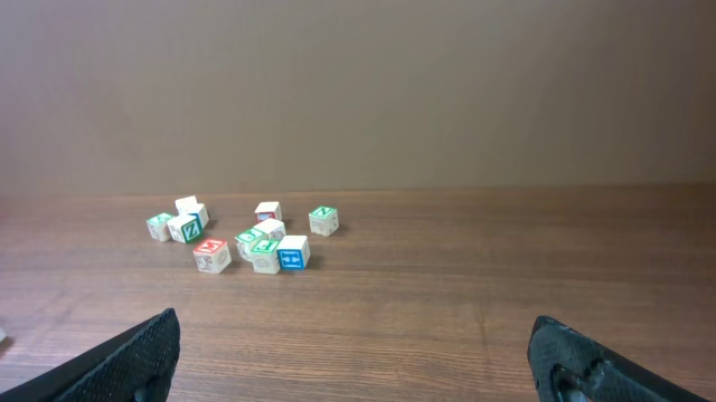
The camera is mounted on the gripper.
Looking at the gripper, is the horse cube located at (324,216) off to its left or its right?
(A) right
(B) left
(B)

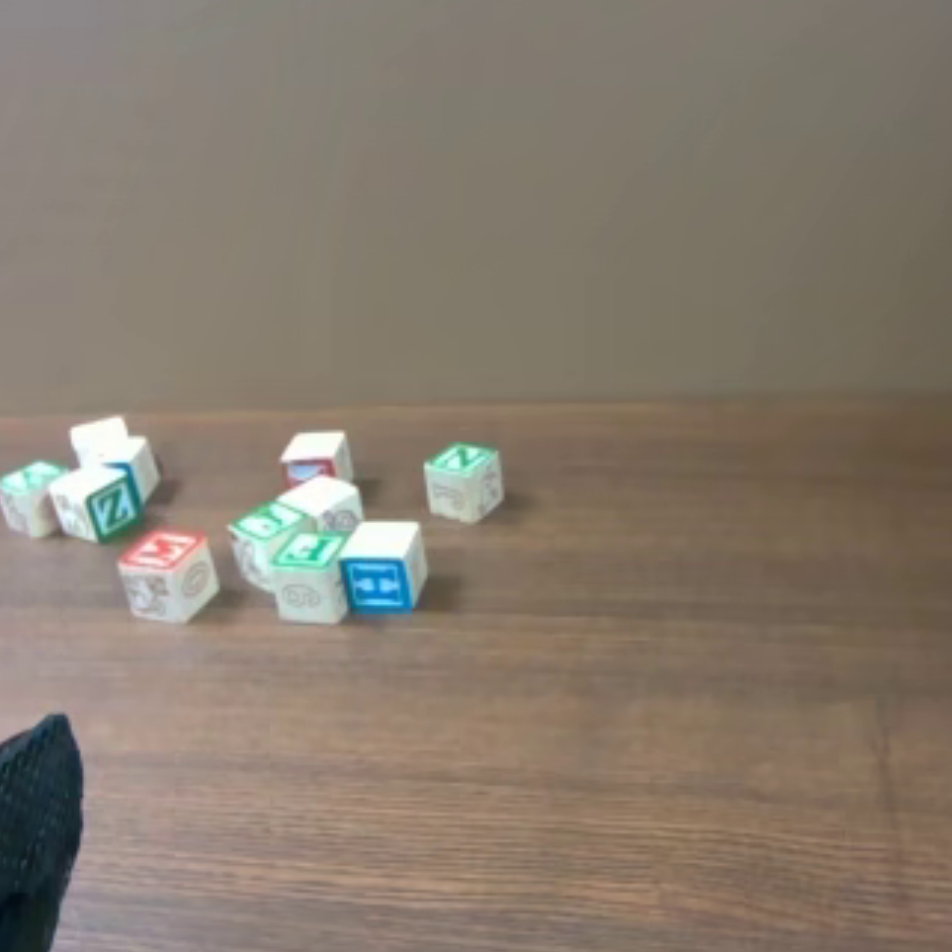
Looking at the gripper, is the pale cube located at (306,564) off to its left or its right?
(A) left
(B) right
(A)

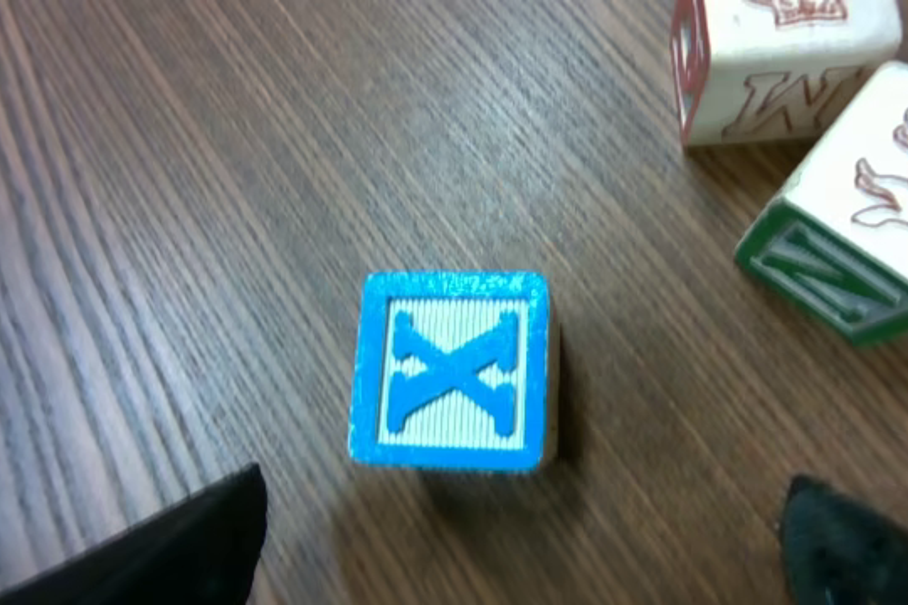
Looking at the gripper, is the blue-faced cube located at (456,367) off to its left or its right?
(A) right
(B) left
(B)

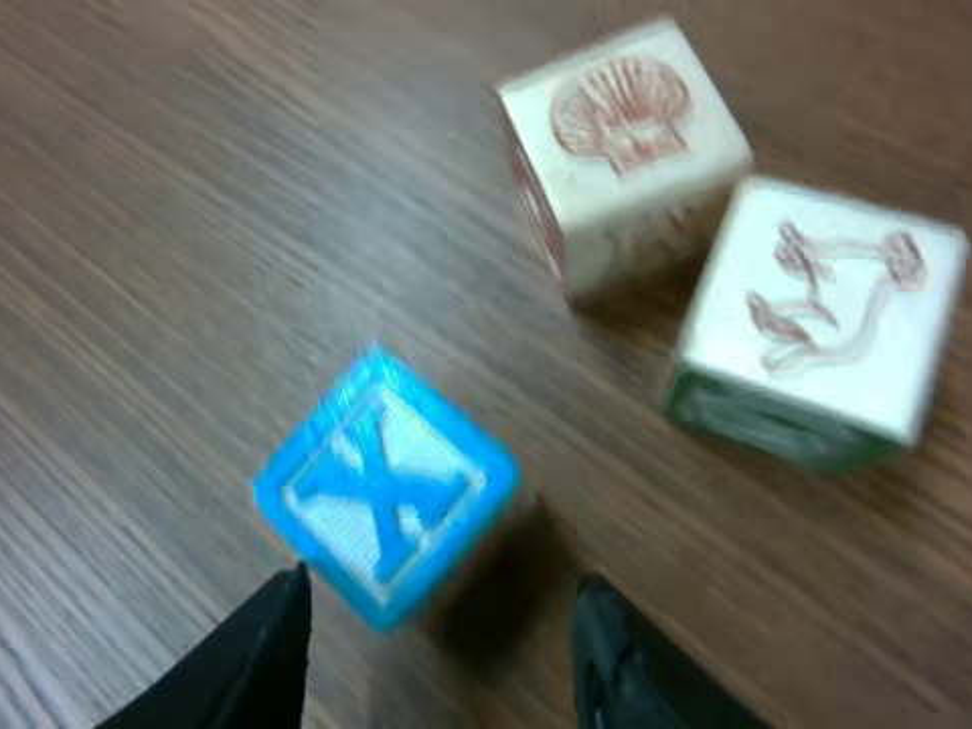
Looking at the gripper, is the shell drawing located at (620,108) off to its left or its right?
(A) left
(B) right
(B)

